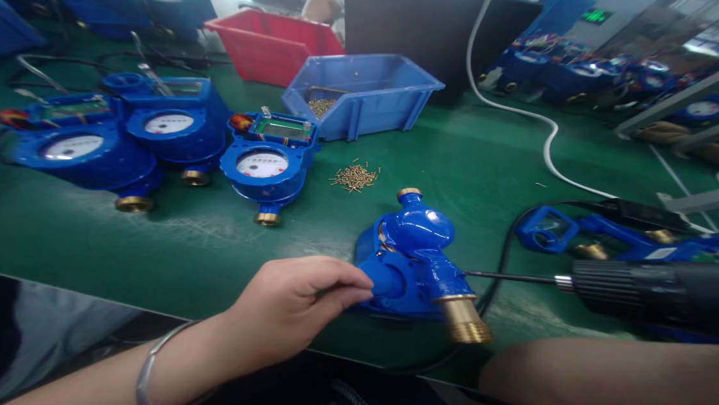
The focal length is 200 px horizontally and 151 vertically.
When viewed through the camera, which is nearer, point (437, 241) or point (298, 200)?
point (437, 241)

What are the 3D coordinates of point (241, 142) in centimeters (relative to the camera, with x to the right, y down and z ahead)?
(-13.9, -9.4, 23.9)

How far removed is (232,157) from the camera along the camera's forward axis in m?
0.225

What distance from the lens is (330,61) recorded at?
363 mm

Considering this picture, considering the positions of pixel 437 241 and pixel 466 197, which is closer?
pixel 437 241

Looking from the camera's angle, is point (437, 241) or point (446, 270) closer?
point (446, 270)

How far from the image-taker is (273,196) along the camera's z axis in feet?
0.872

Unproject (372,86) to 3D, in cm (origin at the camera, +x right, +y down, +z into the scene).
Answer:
(2.9, -34.4, 44.4)

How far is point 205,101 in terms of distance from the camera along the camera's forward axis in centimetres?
27.4

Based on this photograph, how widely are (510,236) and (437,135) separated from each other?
326 millimetres

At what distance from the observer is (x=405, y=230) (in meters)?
0.216

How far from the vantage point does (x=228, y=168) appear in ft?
0.714

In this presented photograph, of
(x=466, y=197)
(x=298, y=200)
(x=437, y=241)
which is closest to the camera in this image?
(x=437, y=241)

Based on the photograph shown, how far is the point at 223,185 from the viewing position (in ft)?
1.035

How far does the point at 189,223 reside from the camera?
0.283 m

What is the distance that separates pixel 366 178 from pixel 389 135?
17.6 cm

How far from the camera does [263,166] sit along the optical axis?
246 mm

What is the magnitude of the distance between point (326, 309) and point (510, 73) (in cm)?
87.2

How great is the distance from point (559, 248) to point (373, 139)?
1.329 feet

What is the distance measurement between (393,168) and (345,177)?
0.323ft

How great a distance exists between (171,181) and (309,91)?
0.324m

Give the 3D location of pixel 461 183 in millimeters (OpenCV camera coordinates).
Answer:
(193, -49, 385)

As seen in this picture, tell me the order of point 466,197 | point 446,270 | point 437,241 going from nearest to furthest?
point 446,270, point 437,241, point 466,197
